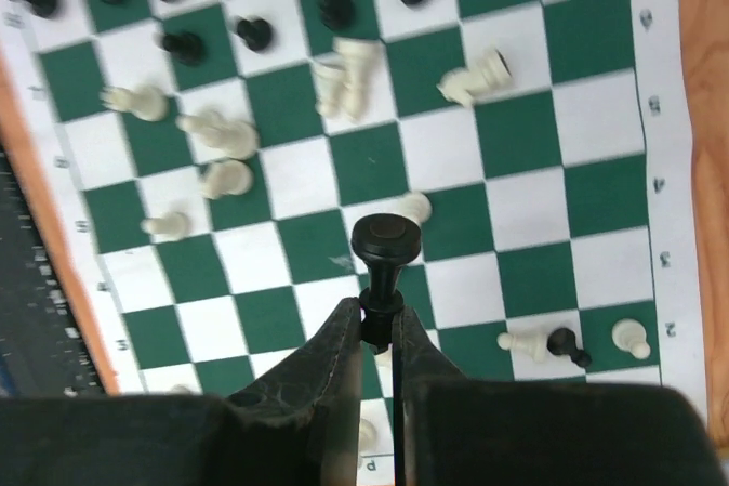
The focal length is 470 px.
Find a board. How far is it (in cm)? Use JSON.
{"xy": [549, 170], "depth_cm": 22.4}
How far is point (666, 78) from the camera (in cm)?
20.8
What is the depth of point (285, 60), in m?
0.229
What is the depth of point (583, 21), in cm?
20.7
